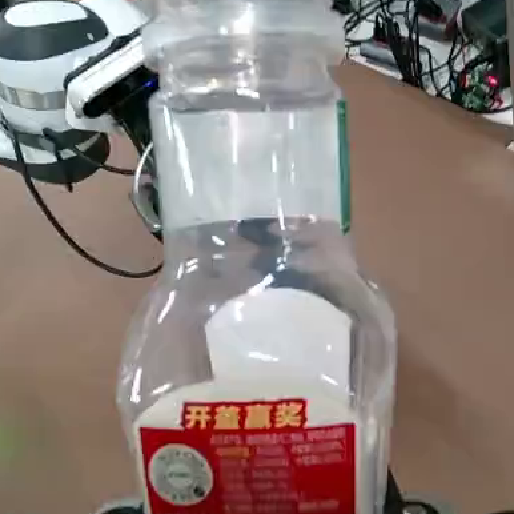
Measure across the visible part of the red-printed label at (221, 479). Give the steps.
Real size: about 3.9 cm
Edge pixels: (147, 481), (355, 477)
Size in the image = sqrt((355 - 147)^2 + (481 - 477)^2) = 208 px
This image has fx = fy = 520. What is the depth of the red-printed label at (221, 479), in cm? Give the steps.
Distance = focal length * real size / size in the image = 520 * 3.9 / 208 = 9.8 cm
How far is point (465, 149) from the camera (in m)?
0.767
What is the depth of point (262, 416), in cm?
9.4
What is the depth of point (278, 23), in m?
0.099
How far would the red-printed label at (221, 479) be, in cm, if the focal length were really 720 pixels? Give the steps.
Distance = focal length * real size / size in the image = 720 * 3.9 / 208 = 13.5 cm
